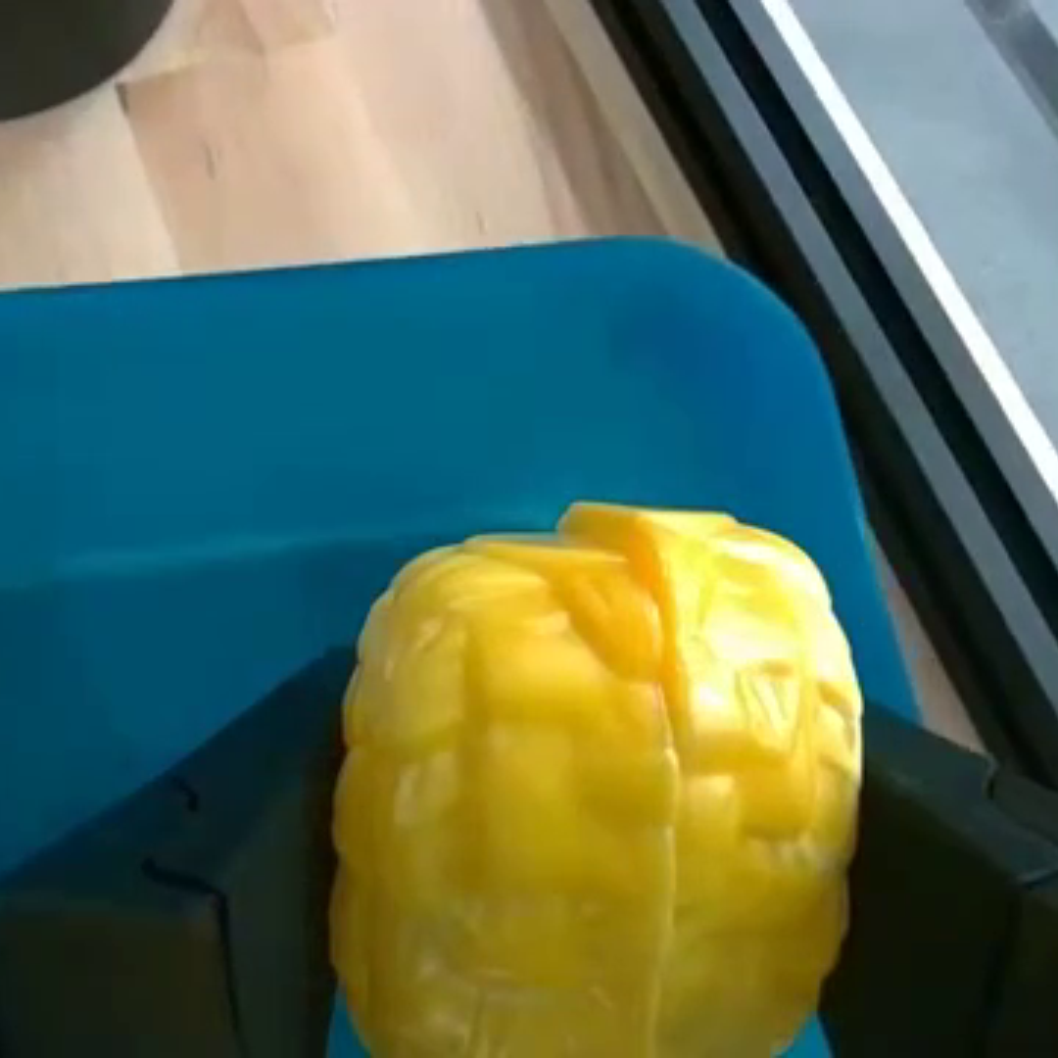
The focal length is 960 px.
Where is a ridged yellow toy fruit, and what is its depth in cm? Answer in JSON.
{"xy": [601, 774], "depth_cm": 7.1}
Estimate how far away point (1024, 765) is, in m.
0.151
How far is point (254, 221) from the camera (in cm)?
17.1
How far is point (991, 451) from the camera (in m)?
0.154
